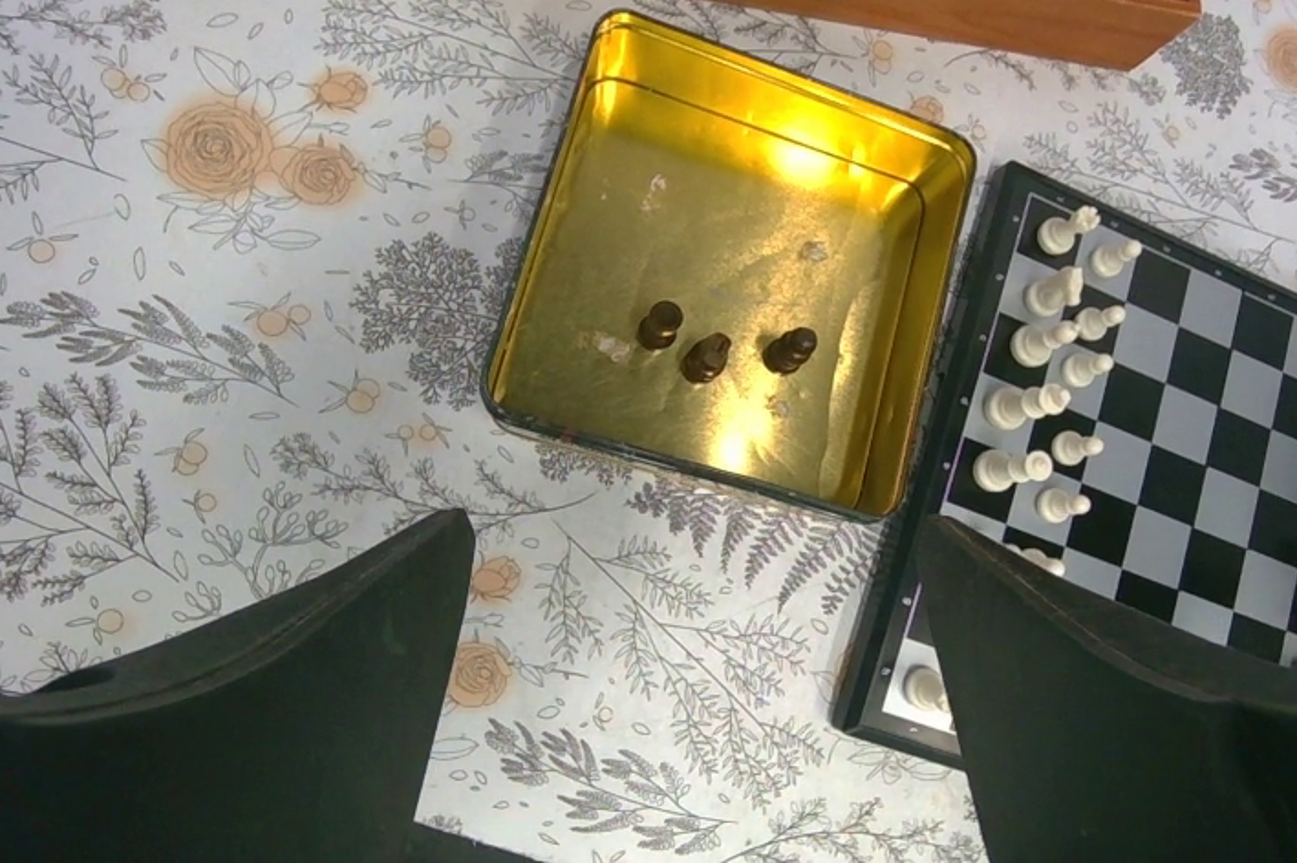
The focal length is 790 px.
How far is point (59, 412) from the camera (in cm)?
30.1
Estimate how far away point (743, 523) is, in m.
0.350
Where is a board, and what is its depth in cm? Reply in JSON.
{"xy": [1215, 410], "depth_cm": 38.7}
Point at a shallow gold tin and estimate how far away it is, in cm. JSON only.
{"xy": [756, 196], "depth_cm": 36.5}
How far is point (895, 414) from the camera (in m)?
0.342
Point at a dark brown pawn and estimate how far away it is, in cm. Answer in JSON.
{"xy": [789, 351], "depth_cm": 33.3}
